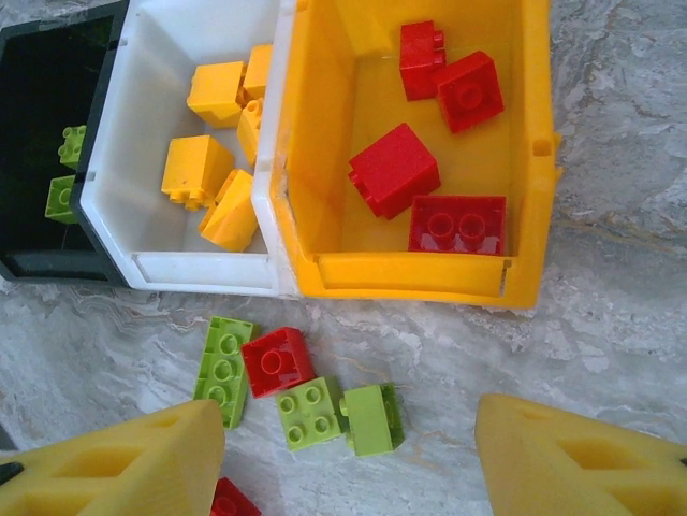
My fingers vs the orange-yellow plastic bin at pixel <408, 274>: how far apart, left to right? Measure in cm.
Right 3.1 centimeters.
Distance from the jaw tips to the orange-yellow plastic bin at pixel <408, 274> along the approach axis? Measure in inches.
4.5 inches.
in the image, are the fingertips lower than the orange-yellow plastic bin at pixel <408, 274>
Yes.
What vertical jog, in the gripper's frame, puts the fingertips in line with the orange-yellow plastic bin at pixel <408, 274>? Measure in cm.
Down 2.3 centimeters.
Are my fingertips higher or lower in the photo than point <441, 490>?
Higher.
